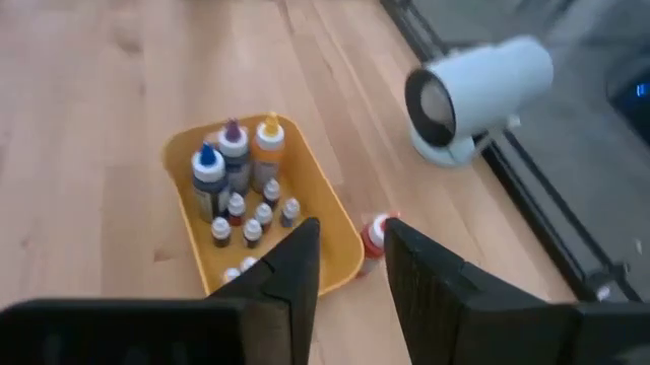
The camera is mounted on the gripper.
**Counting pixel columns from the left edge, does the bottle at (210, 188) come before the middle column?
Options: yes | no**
yes

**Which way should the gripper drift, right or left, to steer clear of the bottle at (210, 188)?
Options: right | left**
right

